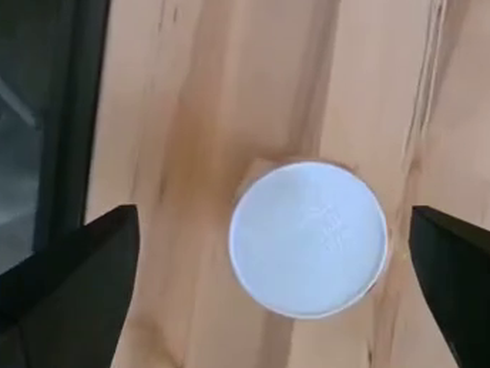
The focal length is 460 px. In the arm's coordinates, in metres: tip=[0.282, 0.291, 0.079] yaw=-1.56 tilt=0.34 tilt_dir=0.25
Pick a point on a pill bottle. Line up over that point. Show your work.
Pill bottle: at (311, 240)
Going straight down, the gripper lands at: (281, 207)
Error right in the picture ≈ 0.009 m
Error up in the picture ≈ -0.010 m
Picture right, in the arm's axes = (cos(yaw), sin(yaw)) = (cos(-1.56), sin(-1.56)) = (0.011, -1.000)
Picture up, in the arm's axes = (-sin(yaw), cos(yaw)) = (1.000, 0.011)
Move = error right * picture right + error up * picture up = 0.009 * (0.011, -1.000) + (-0.010) * (1.000, 0.011) = (-0.010, -0.009) m
New position = tip + move = (0.282, 0.291) + (-0.010, -0.009) = (0.272, 0.282) m
Length of the move = sqrt((-0.010)^2 + (-0.009)^2) = 0.013 m
Lined up before the move (within 0.02 m)? 0.013 < 0.02, so yes
